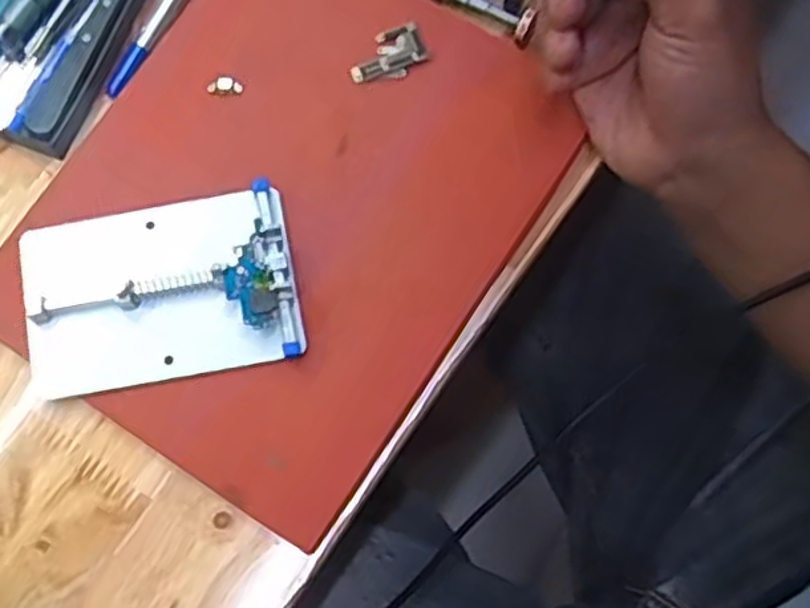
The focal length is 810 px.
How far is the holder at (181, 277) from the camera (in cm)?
35.3
